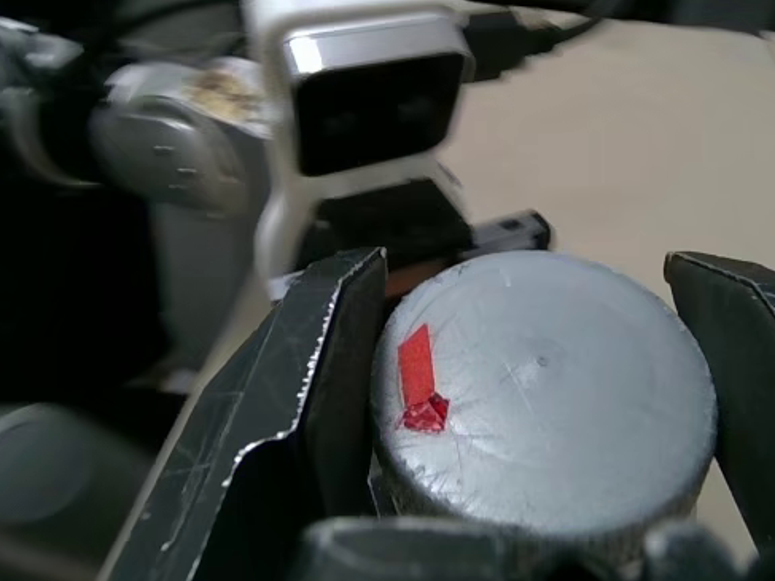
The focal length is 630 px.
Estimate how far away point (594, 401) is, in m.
0.08
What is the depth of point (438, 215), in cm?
18.0
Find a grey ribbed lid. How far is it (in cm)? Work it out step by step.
Position in the image: (543, 386)
Endpoints: (376, 360), (715, 438)
Size in pixels = √((715 − 376)² + (438 − 360)²) = 348 px
Real size ≈ 4.3 cm
Depth = focal length × real size ÷ size in pixels = 630 × 4.3 ÷ 348 = 7.8 cm
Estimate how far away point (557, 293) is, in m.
0.09
